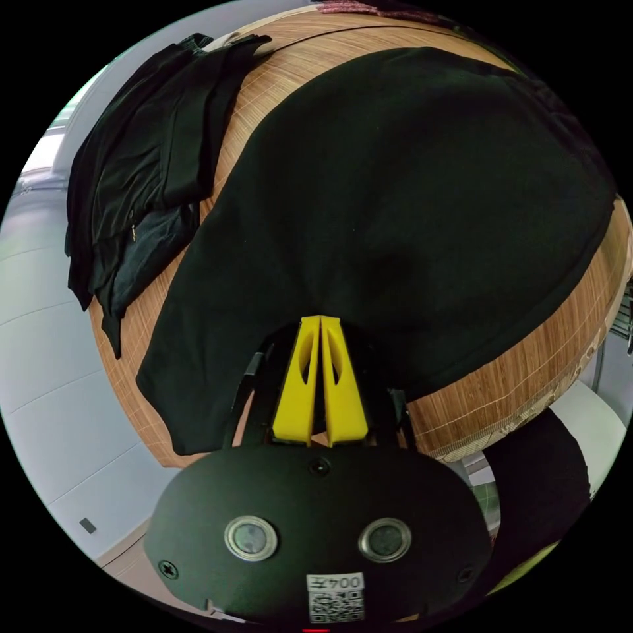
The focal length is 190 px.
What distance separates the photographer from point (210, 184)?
0.672 feet

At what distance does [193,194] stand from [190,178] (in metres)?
0.027

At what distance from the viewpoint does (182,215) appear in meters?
0.204

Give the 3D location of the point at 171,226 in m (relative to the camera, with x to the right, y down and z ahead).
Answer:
(-0.224, -0.147, 0.208)

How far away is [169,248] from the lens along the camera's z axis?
0.228 meters

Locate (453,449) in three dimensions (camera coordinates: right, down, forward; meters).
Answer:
(0.185, 0.172, 0.177)

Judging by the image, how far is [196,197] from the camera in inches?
8.01

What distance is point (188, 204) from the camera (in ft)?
0.684

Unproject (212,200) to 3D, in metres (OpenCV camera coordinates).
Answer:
(-0.157, -0.181, 0.215)

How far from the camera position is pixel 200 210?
8.78 inches

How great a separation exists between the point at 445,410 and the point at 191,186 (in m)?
0.444

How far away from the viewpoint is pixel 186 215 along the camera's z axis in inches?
8.23

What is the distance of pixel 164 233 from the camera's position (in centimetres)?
21.4

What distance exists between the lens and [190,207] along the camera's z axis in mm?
211
